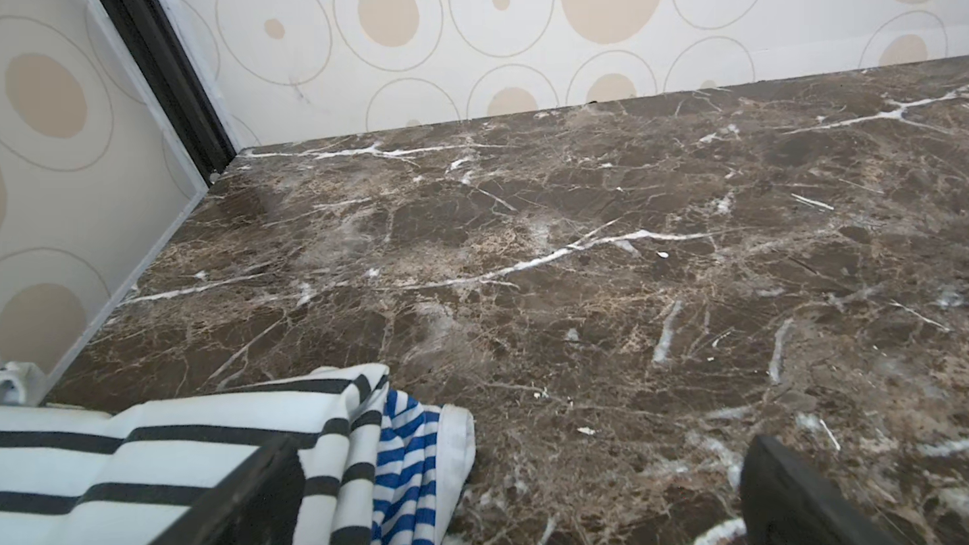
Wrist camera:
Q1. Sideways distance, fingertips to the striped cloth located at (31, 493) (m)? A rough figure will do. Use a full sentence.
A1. The side-to-side move that centers the gripper on the striped cloth located at (31, 493) is 0.17 metres left.

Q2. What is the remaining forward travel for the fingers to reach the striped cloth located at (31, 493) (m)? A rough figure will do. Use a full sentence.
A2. Counting only the direction the gripper points, the striped cloth located at (31, 493) is ahead of the jaw tips by 0.03 metres.

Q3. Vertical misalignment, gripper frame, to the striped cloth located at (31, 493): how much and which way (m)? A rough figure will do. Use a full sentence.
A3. In the end effector frame, the vertical misalignment between the approach axis and the striped cloth located at (31, 493) is 0.06 metres down.

